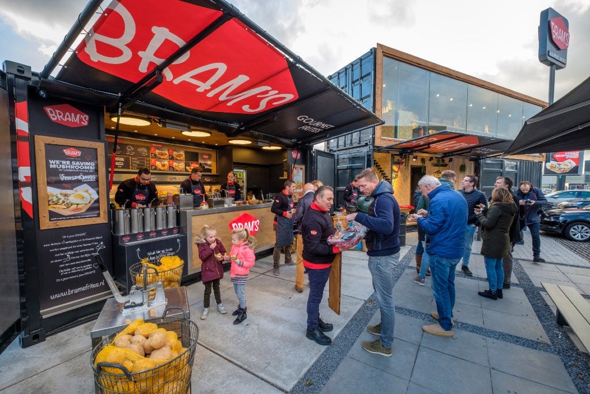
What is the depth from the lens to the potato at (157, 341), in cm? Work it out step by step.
Edges: (148, 340), (167, 340)
Real span across the view ≈ 12.4 cm
Span in the image = 167 − 148 = 19 px
Focal length ≈ 240 px
Distance from the camera = focal length × real span ÷ span in the image = 240 × 12.4 ÷ 19 = 156.6 cm
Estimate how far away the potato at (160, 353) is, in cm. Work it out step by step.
Edges: (150, 354), (172, 353)
Real span across the view ≈ 13.5 cm
Span in the image = √((172 − 150)² + (354 − 353)²) = 22 px
Distance from the camera = focal length × real span ÷ span in the image = 240 × 13.5 ÷ 22 = 147.3 cm
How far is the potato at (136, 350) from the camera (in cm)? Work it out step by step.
Edges: (127, 346), (145, 355)
Real span across the view ≈ 11.9 cm
Span in the image = √((145 − 127)² + (355 − 346)²) = 20 px
Distance from the camera = focal length × real span ÷ span in the image = 240 × 11.9 ÷ 20 = 142.8 cm
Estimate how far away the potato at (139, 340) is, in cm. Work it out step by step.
Edges: (129, 339), (147, 340)
Real span across the view ≈ 11.3 cm
Span in the image = √((147 − 129)² + (340 − 339)²) = 18 px
Distance from the camera = focal length × real span ÷ span in the image = 240 × 11.3 ÷ 18 = 150.7 cm
